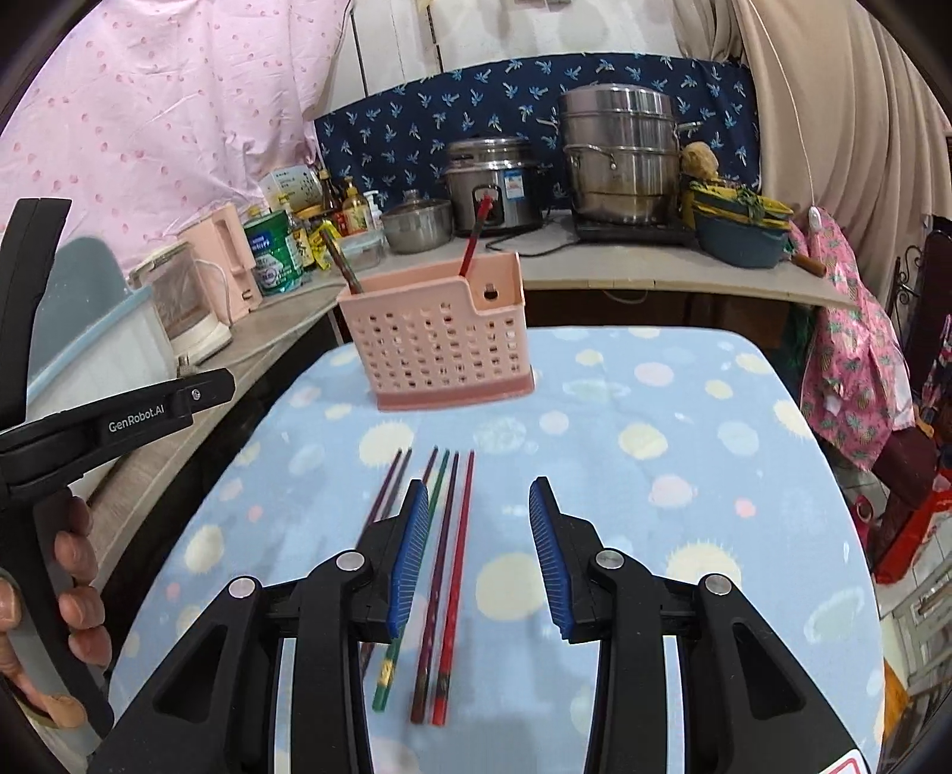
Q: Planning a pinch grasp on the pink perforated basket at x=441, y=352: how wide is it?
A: 180mm
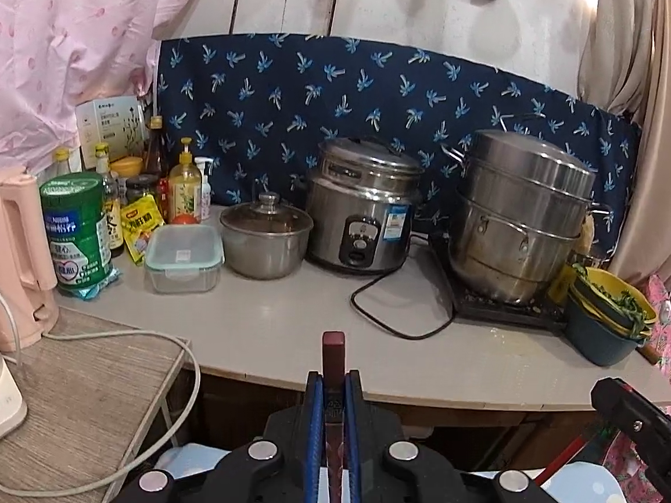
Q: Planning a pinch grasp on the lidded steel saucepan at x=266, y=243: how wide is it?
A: 175mm
